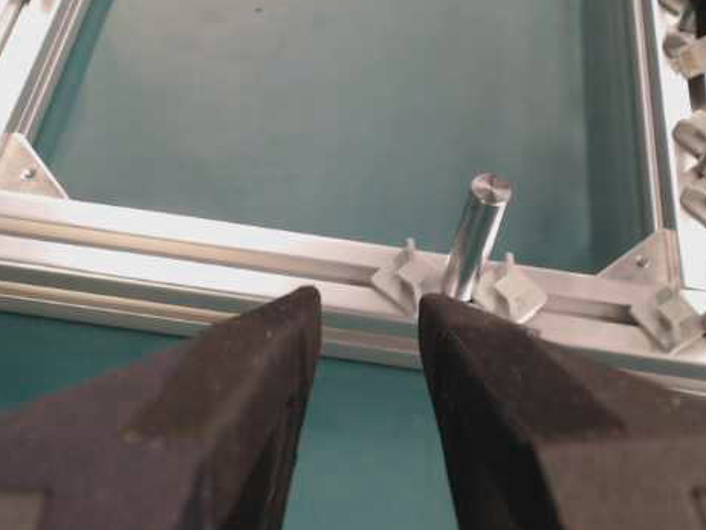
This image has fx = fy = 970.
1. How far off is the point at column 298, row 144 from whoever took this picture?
approximately 39.1 centimeters
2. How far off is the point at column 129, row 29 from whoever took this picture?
approximately 41.8 centimeters
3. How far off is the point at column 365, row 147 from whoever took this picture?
approximately 39.4 centimeters
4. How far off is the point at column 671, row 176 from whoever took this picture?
approximately 36.8 centimeters
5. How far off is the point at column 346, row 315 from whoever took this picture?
approximately 32.1 centimeters
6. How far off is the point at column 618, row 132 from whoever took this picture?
approximately 41.6 centimeters
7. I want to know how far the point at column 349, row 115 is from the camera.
approximately 40.4 centimeters
